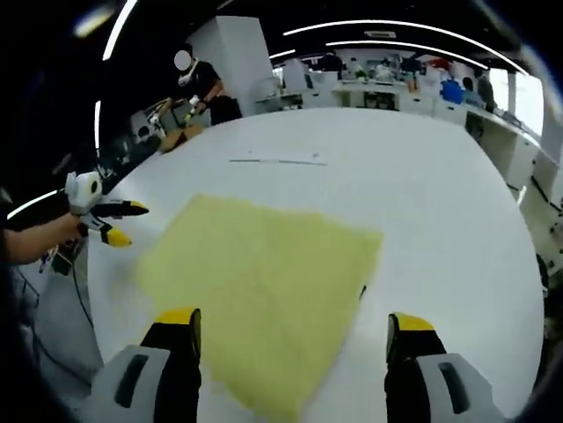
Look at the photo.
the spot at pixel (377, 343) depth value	12.5 cm
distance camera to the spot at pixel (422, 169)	28.7 cm
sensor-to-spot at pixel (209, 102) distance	119.7 cm
